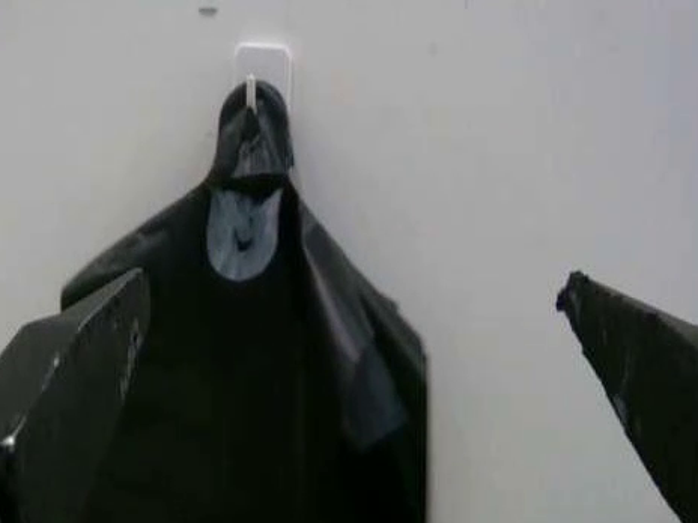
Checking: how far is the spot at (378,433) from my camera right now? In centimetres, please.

36.3 cm

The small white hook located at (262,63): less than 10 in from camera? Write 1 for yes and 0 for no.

0

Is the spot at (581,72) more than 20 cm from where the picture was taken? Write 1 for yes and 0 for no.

1

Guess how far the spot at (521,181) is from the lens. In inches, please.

15.6 in

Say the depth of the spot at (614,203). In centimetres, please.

39.4 cm

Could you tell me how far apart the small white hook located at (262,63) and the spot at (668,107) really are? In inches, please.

12.3 in

